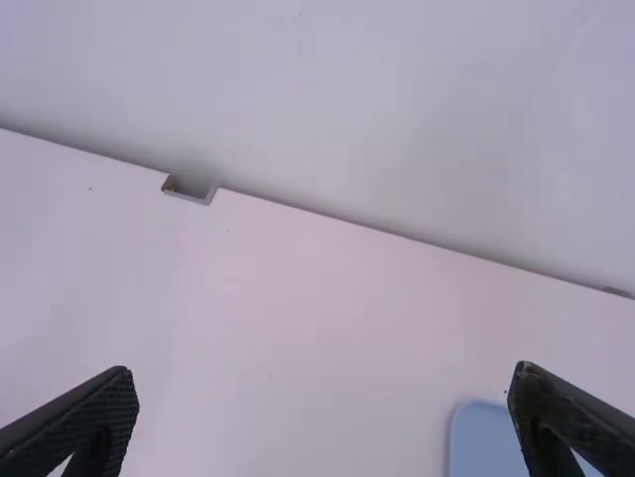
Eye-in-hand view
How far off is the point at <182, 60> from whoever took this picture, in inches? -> 15.3 inches
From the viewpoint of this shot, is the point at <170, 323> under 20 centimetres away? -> no
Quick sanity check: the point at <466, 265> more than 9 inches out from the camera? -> yes
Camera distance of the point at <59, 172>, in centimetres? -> 47.9 centimetres
